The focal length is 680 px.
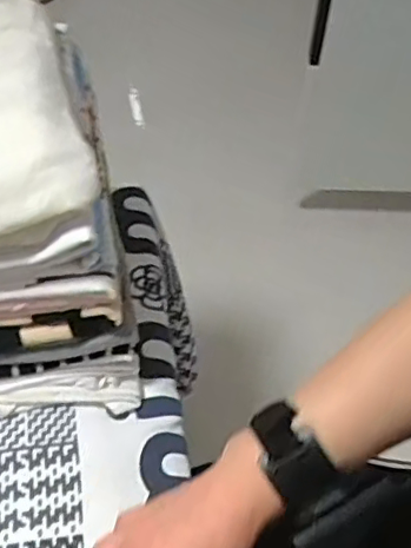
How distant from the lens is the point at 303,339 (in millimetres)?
2060

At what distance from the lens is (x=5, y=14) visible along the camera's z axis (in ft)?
1.680

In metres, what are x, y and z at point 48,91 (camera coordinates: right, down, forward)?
(-0.110, -0.126, 0.477)

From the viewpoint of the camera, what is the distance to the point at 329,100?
116.7 centimetres

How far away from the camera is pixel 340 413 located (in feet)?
1.204

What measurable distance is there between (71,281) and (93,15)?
1429 millimetres

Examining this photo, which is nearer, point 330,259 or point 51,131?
point 51,131

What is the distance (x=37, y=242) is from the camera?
1.486 ft

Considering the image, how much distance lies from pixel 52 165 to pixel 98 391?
200mm

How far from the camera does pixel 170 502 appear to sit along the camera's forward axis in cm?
40.4

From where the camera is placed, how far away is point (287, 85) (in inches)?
74.19

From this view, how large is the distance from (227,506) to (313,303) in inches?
62.88

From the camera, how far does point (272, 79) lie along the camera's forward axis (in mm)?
1889

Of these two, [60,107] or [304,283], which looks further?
[304,283]

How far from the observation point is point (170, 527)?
390mm

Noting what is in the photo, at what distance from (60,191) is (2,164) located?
0.045 m

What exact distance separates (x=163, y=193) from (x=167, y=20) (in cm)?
51.9

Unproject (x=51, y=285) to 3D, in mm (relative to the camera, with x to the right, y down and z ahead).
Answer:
(-112, 9, 484)

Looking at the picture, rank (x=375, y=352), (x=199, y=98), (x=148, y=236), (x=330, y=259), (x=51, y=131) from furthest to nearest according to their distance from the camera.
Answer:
(x=199, y=98)
(x=330, y=259)
(x=148, y=236)
(x=51, y=131)
(x=375, y=352)

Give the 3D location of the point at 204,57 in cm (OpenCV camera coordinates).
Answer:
(-0.8, -55.9, 183.3)

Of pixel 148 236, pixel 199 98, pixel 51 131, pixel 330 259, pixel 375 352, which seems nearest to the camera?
pixel 375 352

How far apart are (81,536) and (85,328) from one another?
0.157 meters

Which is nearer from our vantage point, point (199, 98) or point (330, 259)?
point (330, 259)
